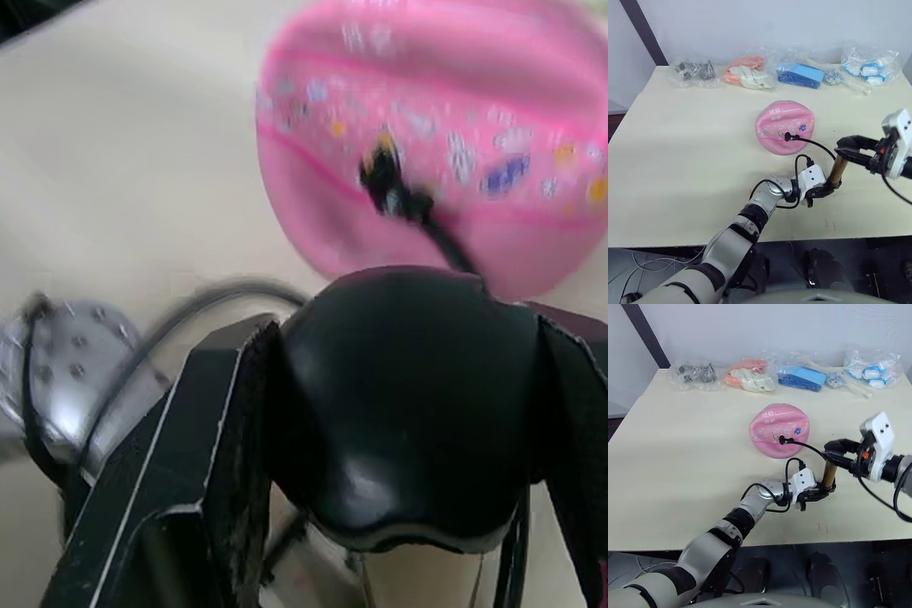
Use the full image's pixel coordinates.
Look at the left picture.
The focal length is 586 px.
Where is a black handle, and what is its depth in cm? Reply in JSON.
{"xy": [404, 416], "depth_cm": 7.4}
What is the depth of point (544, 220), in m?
0.23
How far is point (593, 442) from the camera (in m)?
0.07
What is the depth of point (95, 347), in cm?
21.5
